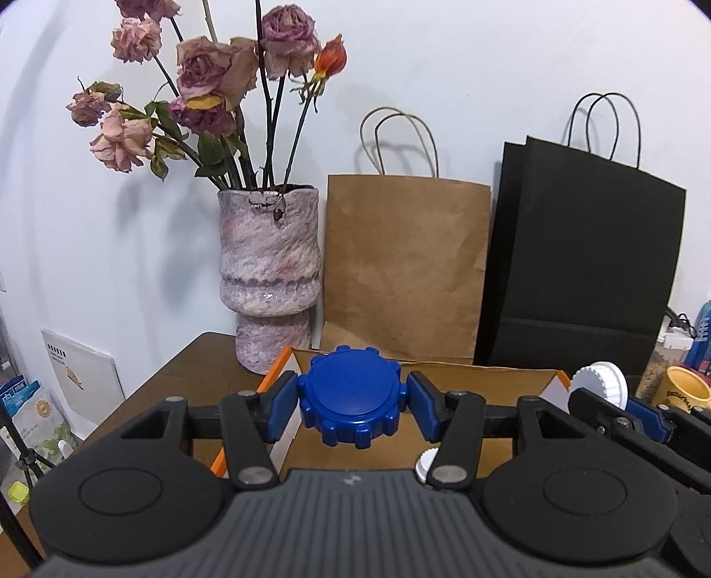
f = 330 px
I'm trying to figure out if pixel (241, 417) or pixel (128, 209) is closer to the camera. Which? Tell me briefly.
Pixel (241, 417), by the look of it.
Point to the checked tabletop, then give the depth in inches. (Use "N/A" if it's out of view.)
N/A
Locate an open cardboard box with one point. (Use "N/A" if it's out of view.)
(480, 377)
